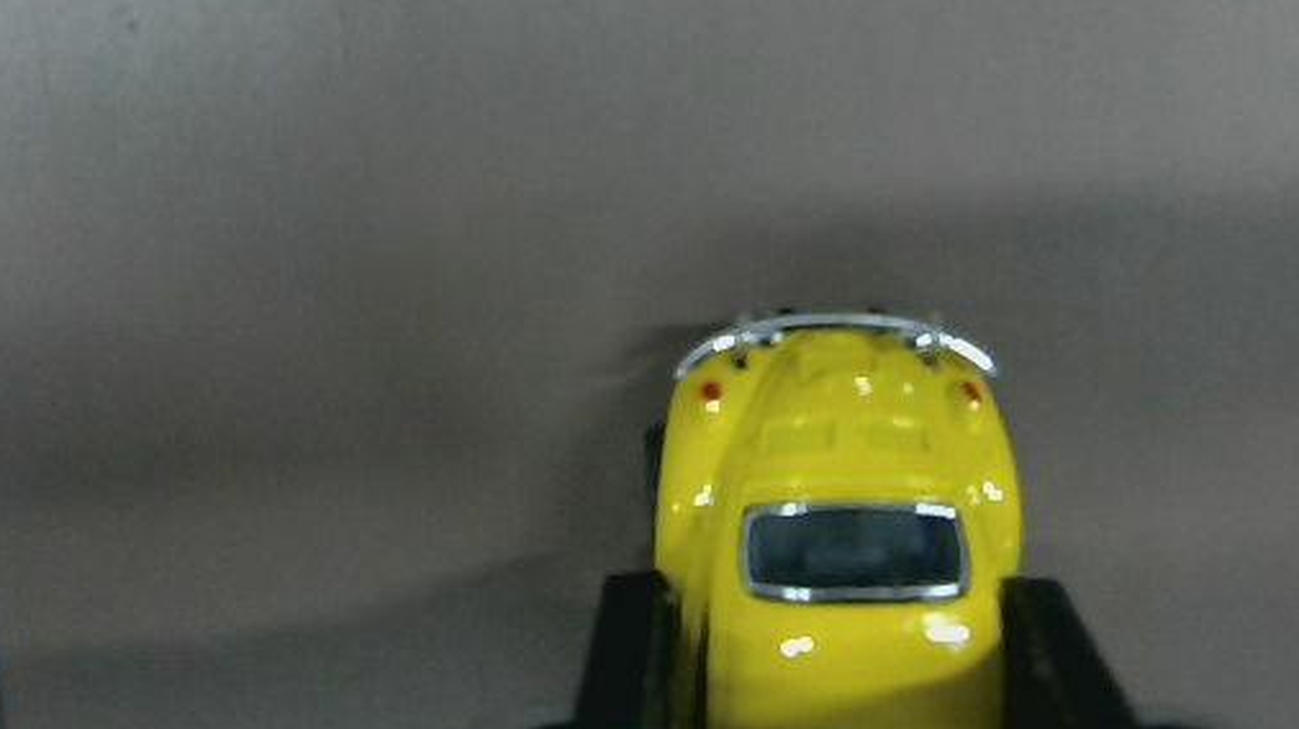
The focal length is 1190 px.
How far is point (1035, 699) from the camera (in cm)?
12.3
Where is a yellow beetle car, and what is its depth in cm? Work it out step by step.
Position in the image: (835, 494)
Edges: (663, 573), (1010, 573)
Size in the image = 1010 - 663 = 347 px
True size ~ 4.1 cm
Depth = focal length * true size / size in the image = 1190 * 4.1 / 347 = 14.1 cm
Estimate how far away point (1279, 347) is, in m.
0.170
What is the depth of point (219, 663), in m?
0.170
